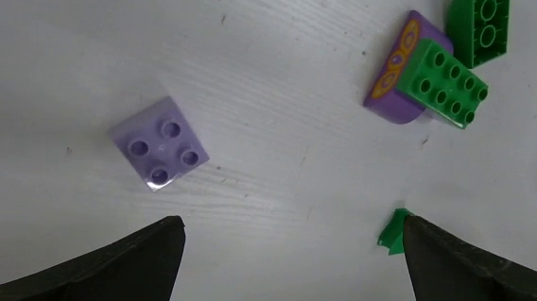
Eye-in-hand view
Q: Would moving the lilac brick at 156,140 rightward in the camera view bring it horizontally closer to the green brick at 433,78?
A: yes
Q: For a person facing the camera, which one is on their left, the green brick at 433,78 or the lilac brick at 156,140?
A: the green brick
